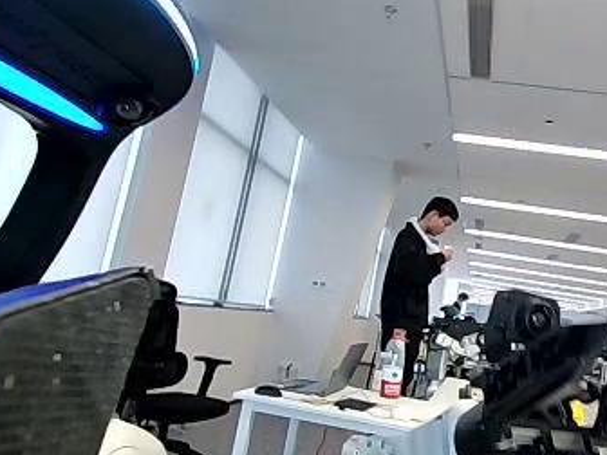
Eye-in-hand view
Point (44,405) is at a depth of 7.0 centimeters.
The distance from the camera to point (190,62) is 17.6 centimeters.
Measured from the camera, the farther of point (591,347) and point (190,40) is point (591,347).
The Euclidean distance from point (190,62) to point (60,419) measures 12.6 centimeters.
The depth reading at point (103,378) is 8.4 centimeters.
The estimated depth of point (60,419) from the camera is 7.3 centimeters.
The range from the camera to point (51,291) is 7.6 centimeters.
